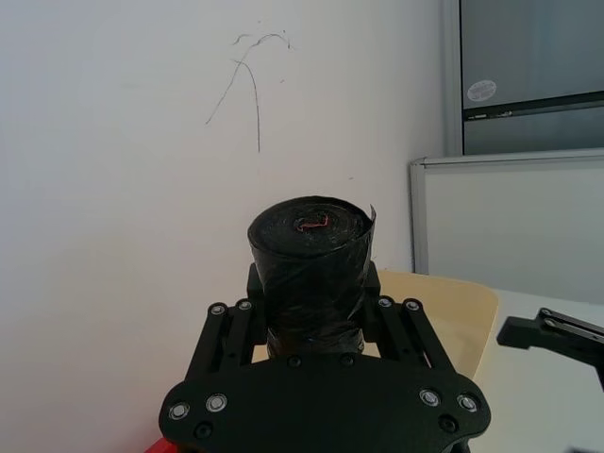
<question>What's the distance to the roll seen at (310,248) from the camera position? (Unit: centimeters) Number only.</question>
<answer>14.4</answer>
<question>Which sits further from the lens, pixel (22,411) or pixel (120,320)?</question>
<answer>pixel (120,320)</answer>
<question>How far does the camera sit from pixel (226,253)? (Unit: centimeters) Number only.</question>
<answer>43.0</answer>
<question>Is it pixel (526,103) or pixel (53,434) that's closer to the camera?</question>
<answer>pixel (53,434)</answer>
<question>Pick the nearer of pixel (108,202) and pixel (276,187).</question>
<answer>pixel (108,202)</answer>
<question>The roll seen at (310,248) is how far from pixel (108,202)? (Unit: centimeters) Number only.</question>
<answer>23.6</answer>
